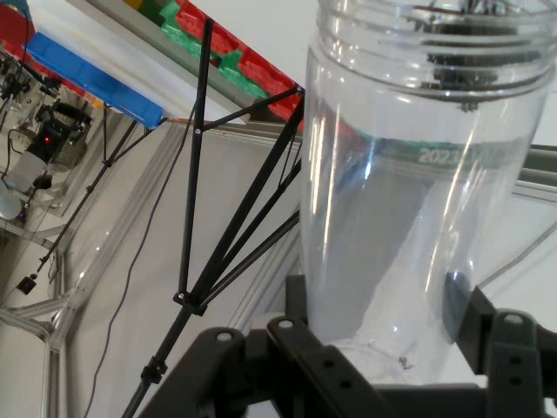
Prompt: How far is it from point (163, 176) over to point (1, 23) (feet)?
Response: 3.1 feet

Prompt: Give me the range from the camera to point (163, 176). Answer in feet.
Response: 8.6 feet

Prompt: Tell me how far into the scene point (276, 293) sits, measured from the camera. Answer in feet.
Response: 3.8 feet

